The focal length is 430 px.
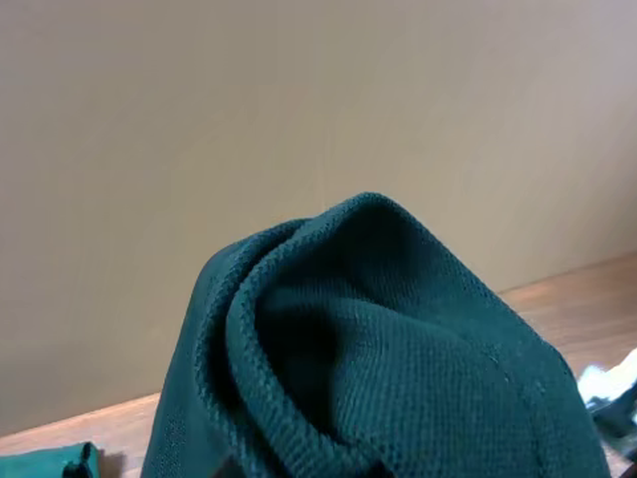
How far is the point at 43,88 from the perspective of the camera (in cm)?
35.0

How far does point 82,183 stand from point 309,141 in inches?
8.77

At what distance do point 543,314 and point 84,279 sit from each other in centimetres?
61.6

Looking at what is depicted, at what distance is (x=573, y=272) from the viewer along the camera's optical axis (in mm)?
692

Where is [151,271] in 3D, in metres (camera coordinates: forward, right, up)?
(0.482, -0.188, -0.037)

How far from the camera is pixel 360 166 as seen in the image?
0.471 metres

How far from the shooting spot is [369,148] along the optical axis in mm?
461

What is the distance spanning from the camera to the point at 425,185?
0.509 meters

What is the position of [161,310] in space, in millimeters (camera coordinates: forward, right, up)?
(518, -190, -86)

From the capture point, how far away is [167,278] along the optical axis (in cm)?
49.2

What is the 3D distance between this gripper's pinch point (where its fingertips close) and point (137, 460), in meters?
0.548

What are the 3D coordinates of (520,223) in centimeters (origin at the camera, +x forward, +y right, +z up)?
(58.9, 27.6, 2.1)

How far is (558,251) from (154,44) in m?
0.602

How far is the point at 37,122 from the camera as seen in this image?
36.5 centimetres

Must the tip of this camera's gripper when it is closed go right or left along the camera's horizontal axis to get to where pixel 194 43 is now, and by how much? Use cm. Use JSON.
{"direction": "left", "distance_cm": 10.3}

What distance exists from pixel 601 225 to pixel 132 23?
0.658 meters

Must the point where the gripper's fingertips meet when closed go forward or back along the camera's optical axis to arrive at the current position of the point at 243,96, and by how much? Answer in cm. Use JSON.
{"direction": "forward", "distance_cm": 30.1}

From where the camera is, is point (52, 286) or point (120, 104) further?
point (52, 286)

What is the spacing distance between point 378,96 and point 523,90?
0.554 ft

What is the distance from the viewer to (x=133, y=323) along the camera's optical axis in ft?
1.702

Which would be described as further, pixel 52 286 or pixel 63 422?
pixel 63 422

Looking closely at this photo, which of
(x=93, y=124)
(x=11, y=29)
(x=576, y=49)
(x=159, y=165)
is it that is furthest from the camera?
(x=576, y=49)

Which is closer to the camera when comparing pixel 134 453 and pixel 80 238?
pixel 80 238

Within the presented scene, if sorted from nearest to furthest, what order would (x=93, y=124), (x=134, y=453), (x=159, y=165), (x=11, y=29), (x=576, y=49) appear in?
(x=11, y=29), (x=93, y=124), (x=159, y=165), (x=576, y=49), (x=134, y=453)

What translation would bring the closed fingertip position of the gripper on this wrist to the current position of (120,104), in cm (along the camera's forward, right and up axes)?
(27.8, -17.1, 15.2)

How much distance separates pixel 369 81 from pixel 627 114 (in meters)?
0.344

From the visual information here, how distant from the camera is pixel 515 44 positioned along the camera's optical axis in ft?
1.427
